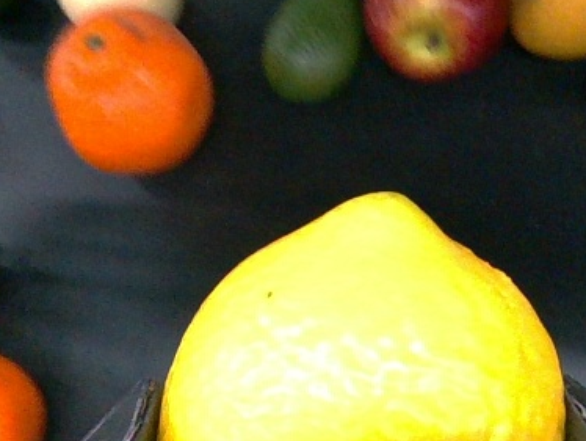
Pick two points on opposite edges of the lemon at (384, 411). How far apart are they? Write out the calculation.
Actual size ≈ 5.7 cm
Endpoints: (162, 411), (563, 411)
Apparent size = 563 − 162 = 401 px
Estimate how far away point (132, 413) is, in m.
0.086
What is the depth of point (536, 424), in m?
0.082
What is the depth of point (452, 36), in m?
0.326
